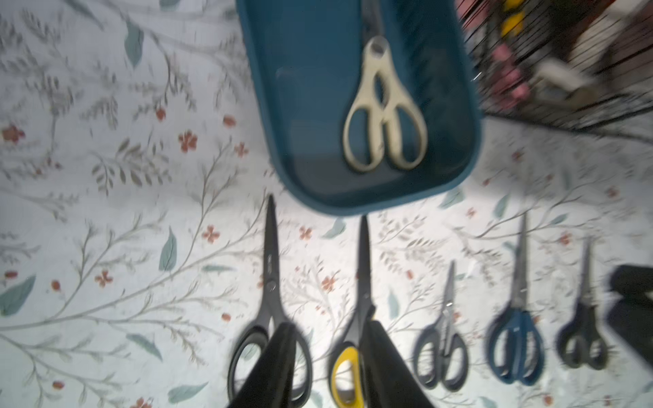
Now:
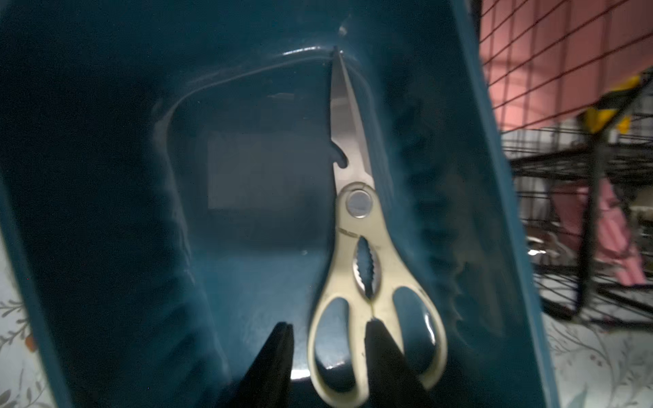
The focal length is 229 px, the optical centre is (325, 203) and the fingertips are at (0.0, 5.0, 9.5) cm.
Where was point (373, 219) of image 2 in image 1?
[385, 59]
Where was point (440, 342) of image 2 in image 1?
[423, 138]
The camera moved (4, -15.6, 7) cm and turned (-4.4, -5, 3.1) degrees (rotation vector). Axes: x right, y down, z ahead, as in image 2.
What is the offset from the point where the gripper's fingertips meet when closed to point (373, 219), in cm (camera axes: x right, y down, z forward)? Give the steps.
In image 1: (385, 59)
Lens distortion: small, but non-square pixels can throw off triangulation
Estimated depth ≈ 13.2 cm
Right of the camera = (x − centre x) × depth ÷ focal length = (373 − 325) × 13.2 ÷ 229 = 2.8 cm
Down from the camera = (y − centre y) × depth ÷ focal length = (219 − 203) × 13.2 ÷ 229 = 0.9 cm
Offset = (right, down, depth) − fingertips = (2.8, 0.9, 13.2) − (0.0, 5.0, 9.5) = (2.8, -4.1, 3.7) cm
Is that point where the fingertips would close? no
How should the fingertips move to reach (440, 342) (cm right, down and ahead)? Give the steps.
In image 1: (423, 138)
Lens distortion: small
With the camera's turn undone = (423, 138) rotated by (4.4, 5, -3.1) degrees = (446, 109)
Parallax in y = 109 − 342 = -233 px
Pixels from centre = 109 − 203 = -94 px
Depth = (focal length × move down − pixels from centre × move ahead) ÷ parallax = (229 × (-15.6) − (-94) × 7) ÷ (-233) = (-3572.4 − (-658)) ÷ (-233) = -2914.4 ÷ (-233) = 12.5 cm
Right of the camera ≈ 6.3 cm
Down from the camera ≈ 7.1 cm
Offset = (right, down, depth) − fingertips = (6.3, 7.1, 12.5) − (0.0, 5.0, 9.5) = (6.3, 2.1, 3.0) cm
Is that point where the fingertips would close? no
